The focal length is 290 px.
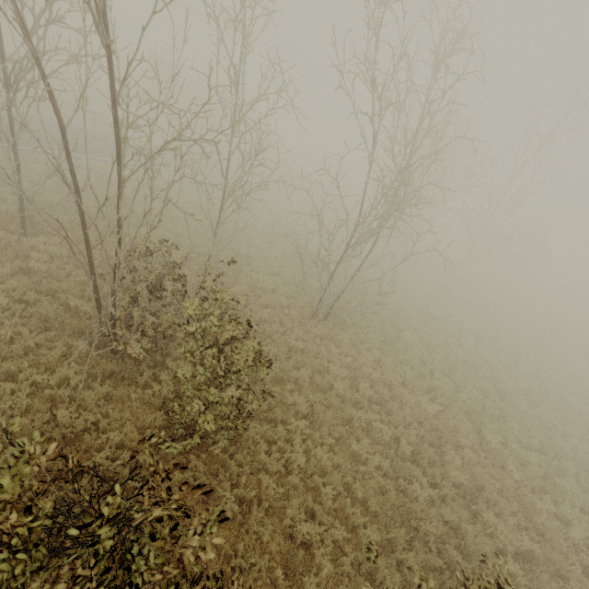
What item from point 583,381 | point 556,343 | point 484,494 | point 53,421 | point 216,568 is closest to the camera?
point 216,568

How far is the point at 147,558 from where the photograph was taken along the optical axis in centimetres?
260

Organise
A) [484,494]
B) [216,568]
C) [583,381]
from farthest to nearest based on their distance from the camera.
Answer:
[583,381]
[484,494]
[216,568]

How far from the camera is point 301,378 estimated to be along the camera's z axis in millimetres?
9688

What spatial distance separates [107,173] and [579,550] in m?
25.1

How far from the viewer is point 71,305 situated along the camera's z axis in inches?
335

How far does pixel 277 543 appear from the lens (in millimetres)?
5980

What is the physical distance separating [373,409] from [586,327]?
32.7 m

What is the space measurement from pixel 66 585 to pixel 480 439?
40.2 feet

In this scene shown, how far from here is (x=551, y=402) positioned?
13.8 metres

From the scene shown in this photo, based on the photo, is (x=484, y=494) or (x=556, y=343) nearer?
(x=484, y=494)

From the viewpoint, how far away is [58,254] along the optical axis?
391 inches

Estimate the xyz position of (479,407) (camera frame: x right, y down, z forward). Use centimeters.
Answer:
(713, 436, 1138)

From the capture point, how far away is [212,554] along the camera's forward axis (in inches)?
77.9

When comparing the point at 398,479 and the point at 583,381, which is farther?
the point at 583,381

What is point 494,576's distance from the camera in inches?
113

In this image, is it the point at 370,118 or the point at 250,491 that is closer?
the point at 250,491

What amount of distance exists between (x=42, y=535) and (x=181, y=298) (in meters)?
4.96

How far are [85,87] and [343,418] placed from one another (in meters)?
10.6

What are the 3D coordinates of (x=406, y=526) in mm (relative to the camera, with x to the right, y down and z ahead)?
(2664, 5536, 7016)

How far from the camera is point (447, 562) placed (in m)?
6.70
